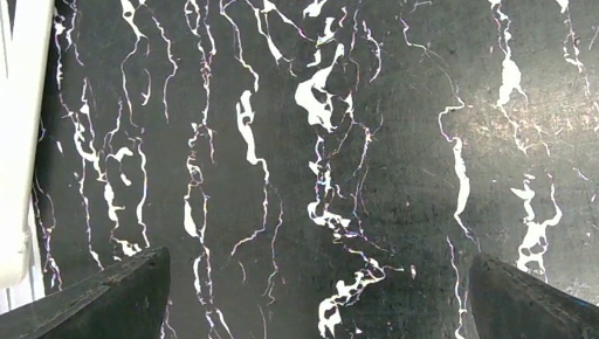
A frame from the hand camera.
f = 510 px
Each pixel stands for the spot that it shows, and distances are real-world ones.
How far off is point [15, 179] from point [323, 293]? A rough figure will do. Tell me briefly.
Around 27 cm.
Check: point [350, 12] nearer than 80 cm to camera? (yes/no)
yes
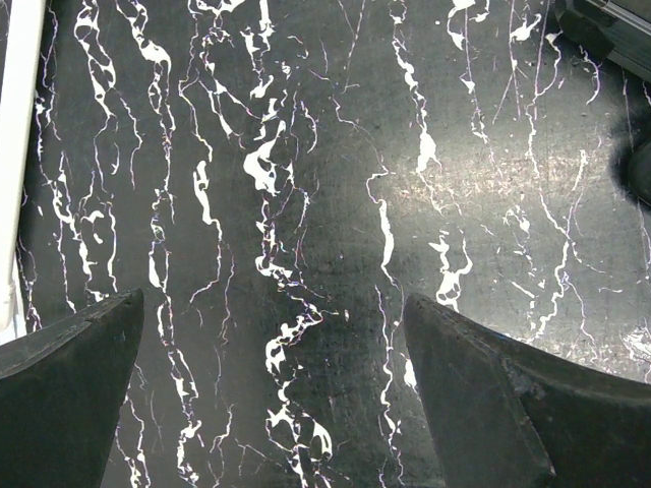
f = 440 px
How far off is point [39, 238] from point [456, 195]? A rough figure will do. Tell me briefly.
Around 37 cm.
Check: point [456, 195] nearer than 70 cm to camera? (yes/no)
yes
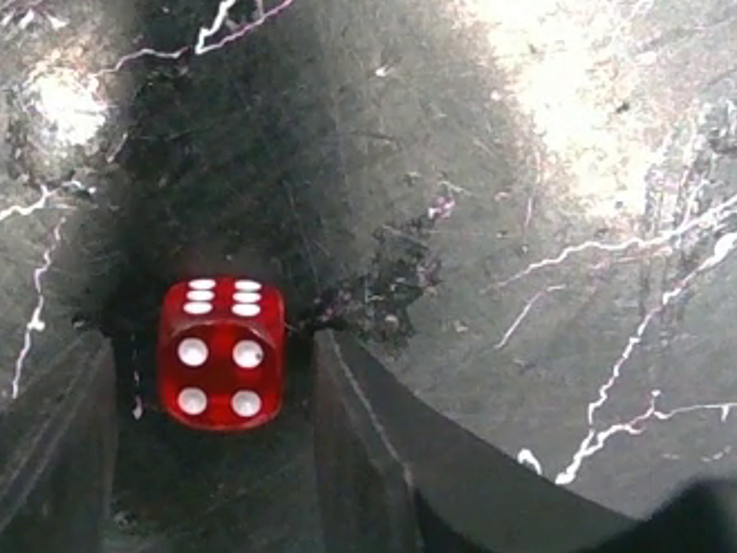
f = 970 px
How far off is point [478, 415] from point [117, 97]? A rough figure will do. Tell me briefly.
Around 8 cm.
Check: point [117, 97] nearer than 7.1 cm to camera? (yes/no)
no
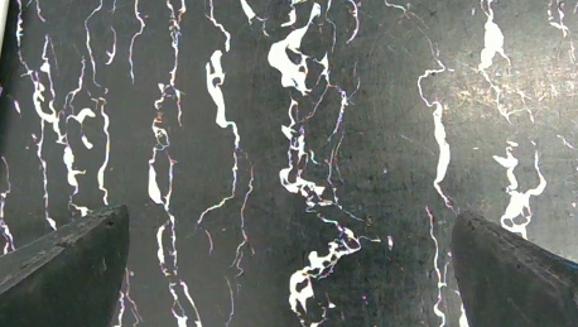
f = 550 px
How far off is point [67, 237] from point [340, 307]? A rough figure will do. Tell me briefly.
Around 26 cm.
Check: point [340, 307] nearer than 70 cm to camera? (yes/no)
yes
